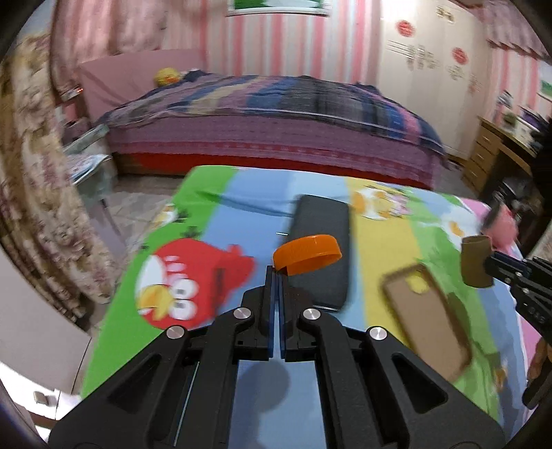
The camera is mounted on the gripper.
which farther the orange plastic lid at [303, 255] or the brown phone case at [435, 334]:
brown phone case
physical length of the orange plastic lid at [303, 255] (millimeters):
36
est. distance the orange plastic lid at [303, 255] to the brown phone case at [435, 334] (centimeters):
19
